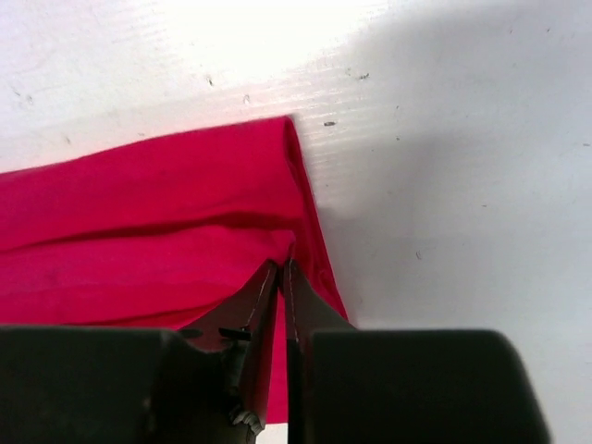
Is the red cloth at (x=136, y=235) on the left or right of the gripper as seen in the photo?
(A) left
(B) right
(A)
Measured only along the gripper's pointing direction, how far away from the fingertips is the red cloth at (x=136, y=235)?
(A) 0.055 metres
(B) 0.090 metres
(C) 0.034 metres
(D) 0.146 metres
(C)
